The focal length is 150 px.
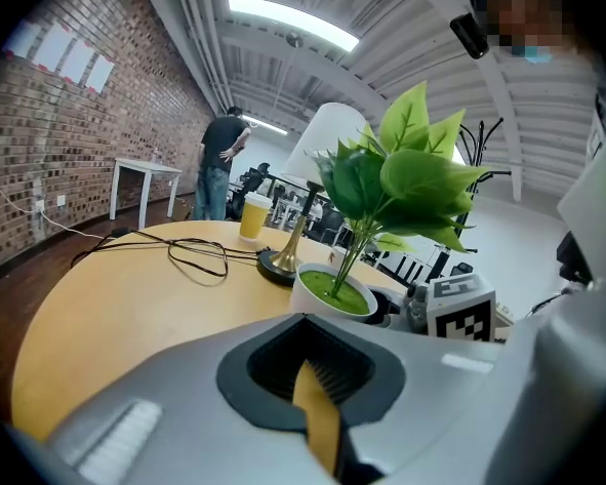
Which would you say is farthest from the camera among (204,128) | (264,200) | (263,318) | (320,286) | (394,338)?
(204,128)

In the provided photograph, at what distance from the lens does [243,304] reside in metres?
0.23

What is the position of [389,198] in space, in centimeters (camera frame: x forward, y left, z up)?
(12.7, -7.8, 4.0)

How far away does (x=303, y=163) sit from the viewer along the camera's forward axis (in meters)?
0.25

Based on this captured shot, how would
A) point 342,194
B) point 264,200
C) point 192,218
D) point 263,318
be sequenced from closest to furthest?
point 342,194 < point 263,318 < point 264,200 < point 192,218

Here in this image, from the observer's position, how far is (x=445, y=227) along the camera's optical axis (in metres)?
0.11

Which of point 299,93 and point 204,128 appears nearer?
point 299,93

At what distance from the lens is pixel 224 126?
1.32 metres

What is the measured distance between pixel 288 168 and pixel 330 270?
7.38 inches

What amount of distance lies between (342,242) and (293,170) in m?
4.08

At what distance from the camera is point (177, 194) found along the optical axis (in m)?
2.88

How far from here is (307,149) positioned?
245 mm

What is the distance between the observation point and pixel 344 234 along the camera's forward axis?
4.15 m

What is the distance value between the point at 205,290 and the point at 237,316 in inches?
2.70

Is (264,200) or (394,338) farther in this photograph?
(264,200)

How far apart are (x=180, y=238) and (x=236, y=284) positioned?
0.20m

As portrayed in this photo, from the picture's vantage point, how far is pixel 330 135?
23.7 cm

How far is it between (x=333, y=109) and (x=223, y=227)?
1.532 feet

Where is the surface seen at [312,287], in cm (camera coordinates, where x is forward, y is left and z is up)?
(18.0, -1.1, -5.4)

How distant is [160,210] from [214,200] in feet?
4.65

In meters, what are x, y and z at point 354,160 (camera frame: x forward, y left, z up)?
(0.132, -0.049, 0.078)

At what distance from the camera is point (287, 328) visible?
7.9cm

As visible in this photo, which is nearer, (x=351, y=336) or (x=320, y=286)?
(x=351, y=336)
